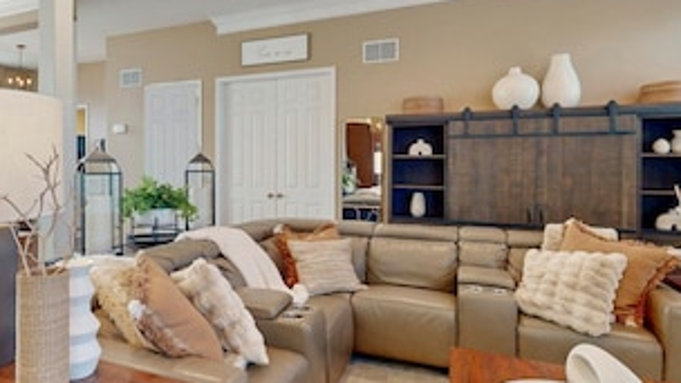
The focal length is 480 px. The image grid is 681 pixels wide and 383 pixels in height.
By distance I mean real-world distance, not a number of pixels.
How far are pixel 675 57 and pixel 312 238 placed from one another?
3318mm

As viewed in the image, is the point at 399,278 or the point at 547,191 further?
the point at 547,191

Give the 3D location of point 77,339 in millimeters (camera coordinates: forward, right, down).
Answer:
(1333, -800, 443)

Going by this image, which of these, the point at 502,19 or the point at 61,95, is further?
the point at 502,19

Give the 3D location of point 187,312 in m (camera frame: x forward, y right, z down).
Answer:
(1.72, -0.59, 0.44)

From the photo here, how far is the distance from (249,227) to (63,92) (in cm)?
165

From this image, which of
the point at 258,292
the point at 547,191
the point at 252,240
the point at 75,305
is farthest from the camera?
the point at 547,191

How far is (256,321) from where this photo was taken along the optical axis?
7.62 feet

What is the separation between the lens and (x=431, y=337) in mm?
3056

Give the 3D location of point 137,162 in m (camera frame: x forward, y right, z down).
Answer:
(5.85, -2.71, -0.38)

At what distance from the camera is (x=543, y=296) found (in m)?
2.98

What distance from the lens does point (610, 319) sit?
9.36ft

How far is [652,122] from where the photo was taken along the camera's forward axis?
180 inches

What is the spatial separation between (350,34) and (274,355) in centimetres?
378

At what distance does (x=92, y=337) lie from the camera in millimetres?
1379

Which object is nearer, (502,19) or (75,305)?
(75,305)

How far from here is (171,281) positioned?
1821mm

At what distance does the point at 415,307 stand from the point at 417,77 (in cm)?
262

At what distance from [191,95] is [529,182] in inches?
146

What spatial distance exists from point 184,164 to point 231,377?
4517 millimetres

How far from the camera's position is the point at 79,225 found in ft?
12.5

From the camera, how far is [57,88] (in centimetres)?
302

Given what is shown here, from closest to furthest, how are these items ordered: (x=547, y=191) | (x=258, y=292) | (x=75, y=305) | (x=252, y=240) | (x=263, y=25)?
(x=75, y=305) → (x=258, y=292) → (x=252, y=240) → (x=547, y=191) → (x=263, y=25)
